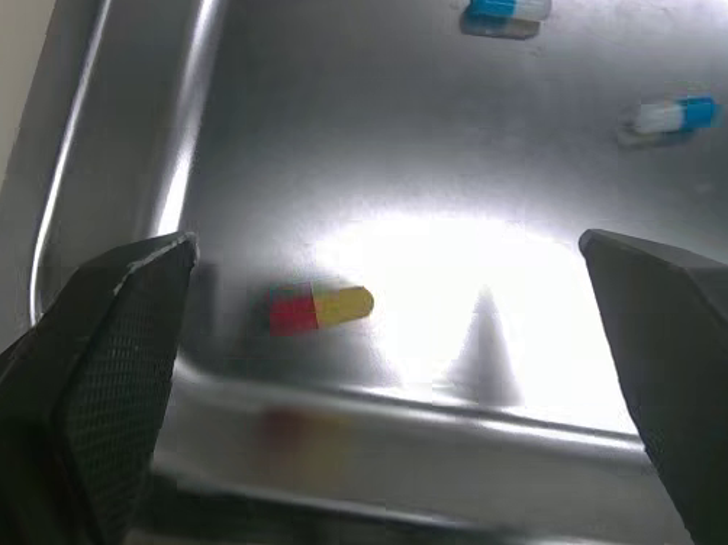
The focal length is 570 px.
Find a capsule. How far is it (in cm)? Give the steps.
Pixel: (492, 2)
Endpoints: (471, 0), (552, 6)
Apparent size = √((552 - 471)² + (6 - 0)²) = 81 px
True size ≈ 2.1 cm
Distance from the camera = focal length × true size / apparent size = 570 × 2.1 / 81 = 14.8 cm
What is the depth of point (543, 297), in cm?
12.6
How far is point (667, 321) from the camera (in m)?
0.076
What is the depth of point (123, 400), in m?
0.069
